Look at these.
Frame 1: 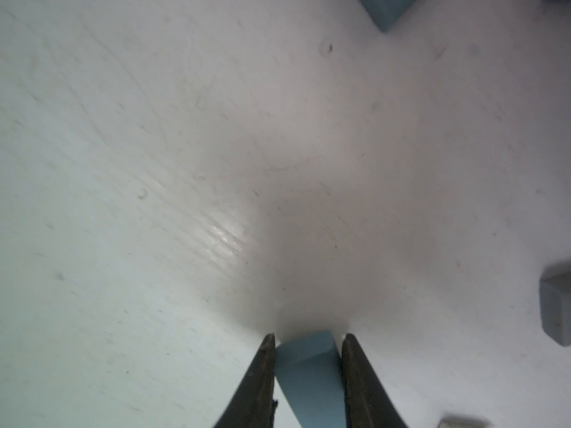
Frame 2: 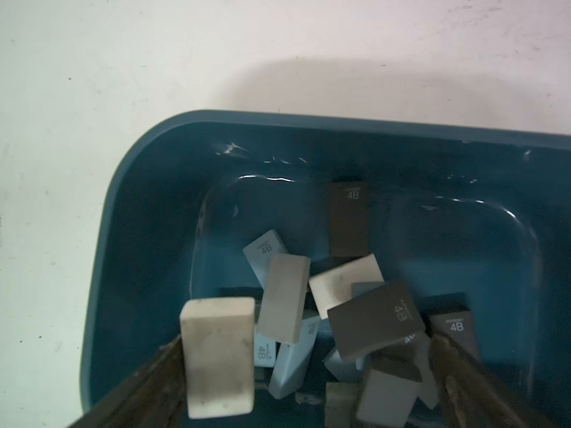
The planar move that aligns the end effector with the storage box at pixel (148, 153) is 3.1 inches left and 2.3 inches up.
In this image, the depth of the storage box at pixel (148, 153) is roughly 4.7 inches.
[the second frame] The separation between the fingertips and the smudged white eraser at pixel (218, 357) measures 1.4 inches.
